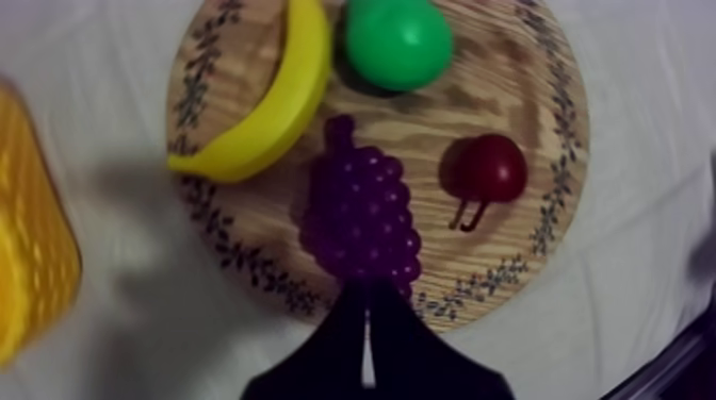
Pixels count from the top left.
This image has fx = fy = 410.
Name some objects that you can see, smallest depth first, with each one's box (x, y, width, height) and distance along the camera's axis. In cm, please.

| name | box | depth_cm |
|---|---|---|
| yellow plastic basket | [0, 83, 80, 283] | 18.1 |
| green toy fruit | [346, 0, 108, 91] | 23.0 |
| purple toy grapes | [303, 115, 119, 182] | 24.0 |
| yellow toy banana | [168, 0, 163, 183] | 24.3 |
| red toy cherry | [450, 134, 77, 98] | 25.7 |
| round wooden plate | [167, 0, 421, 332] | 29.8 |

